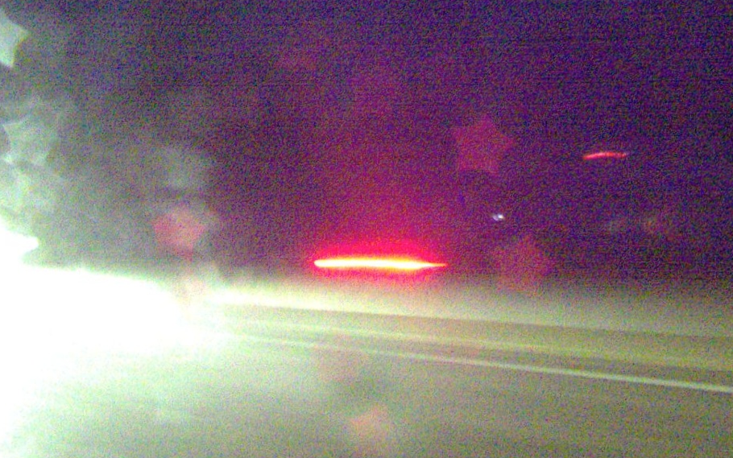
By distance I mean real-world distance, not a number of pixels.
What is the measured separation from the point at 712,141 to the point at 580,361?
3177 cm

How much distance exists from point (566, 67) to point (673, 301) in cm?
3842

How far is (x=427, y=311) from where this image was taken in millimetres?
11105

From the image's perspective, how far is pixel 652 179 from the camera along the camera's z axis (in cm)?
3875

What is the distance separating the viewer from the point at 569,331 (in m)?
10.0

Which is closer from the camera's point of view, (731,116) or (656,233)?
(731,116)

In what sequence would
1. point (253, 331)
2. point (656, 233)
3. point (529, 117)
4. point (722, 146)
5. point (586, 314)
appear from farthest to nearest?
point (529, 117) > point (656, 233) > point (722, 146) > point (253, 331) > point (586, 314)

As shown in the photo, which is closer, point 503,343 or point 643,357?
point 643,357

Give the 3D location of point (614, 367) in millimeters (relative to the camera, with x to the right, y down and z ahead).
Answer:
(2699, 1497, 9546)

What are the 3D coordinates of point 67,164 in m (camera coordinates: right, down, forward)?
(-24.61, -5.12, 63.22)

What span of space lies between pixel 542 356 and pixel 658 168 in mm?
30820

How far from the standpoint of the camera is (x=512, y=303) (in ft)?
34.3

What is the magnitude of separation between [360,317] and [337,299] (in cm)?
52

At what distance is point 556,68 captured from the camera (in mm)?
46558

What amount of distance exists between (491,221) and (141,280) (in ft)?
103

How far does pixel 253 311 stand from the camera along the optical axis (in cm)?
1262

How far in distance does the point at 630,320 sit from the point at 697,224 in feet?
101

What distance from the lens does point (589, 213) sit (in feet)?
136

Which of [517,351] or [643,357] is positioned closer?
[643,357]

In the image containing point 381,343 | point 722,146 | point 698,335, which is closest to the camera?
point 698,335

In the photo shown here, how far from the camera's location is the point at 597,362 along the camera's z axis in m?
9.68

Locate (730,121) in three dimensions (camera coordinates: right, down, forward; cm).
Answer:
(1555, -455, 3787)

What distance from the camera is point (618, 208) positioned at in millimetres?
40418
